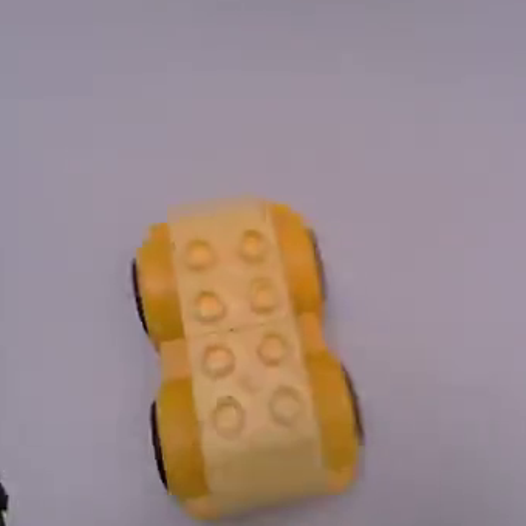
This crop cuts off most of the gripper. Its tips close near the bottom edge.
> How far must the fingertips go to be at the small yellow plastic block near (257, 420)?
Around 69 mm to the small yellow plastic block.
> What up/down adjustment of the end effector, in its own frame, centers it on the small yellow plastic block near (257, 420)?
It's 32 mm down in the gripper's frame.
